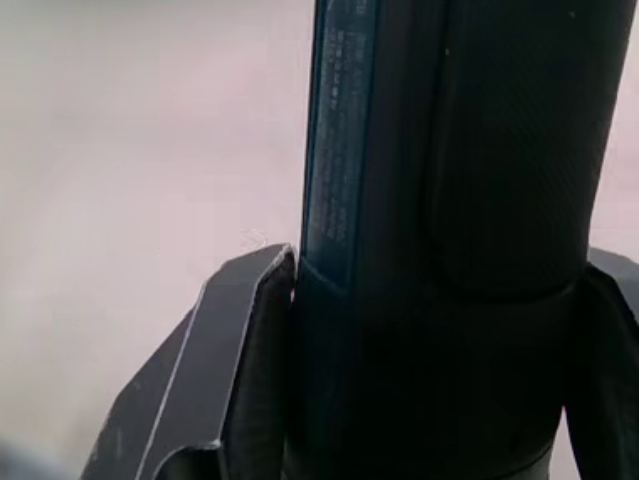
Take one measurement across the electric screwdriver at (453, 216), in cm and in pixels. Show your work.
Physical span: about 3.3 cm
Endpoints: (305, 204), (588, 227)
Span in the image = sqrt((588 - 305)^2 + (227 - 204)^2) = 284 px
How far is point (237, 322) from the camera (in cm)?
7.2
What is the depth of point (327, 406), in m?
0.079
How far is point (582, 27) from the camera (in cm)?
6.5
